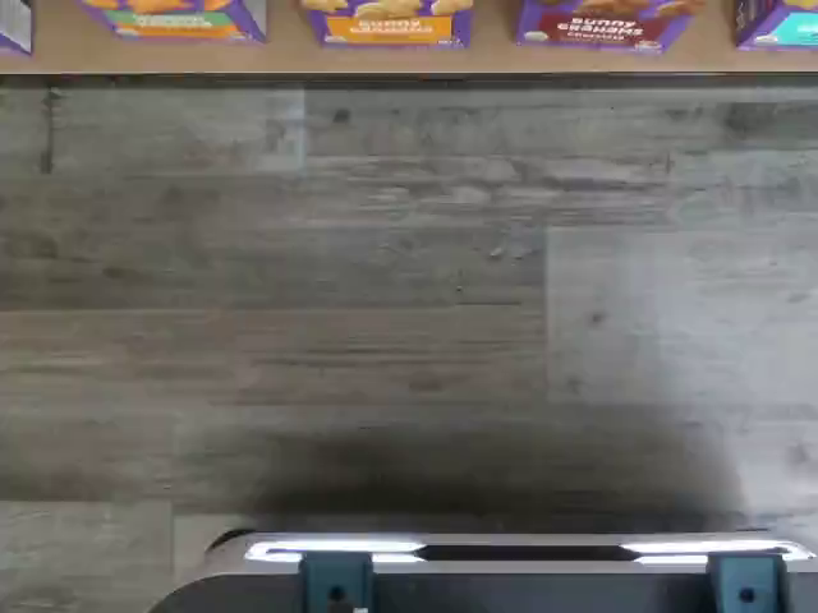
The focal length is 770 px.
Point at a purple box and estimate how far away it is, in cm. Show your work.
Location: (601, 26)
Endpoints: (517, 26), (685, 26)
Apparent span = 685 - 517 = 168 px
True span: about 14.0 cm
Distance = focal length * true span / apparent span = 770 * 14.0 / 168 = 64.2 cm
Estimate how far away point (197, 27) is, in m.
0.679
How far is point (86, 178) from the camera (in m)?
0.802
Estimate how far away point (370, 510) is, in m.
0.797
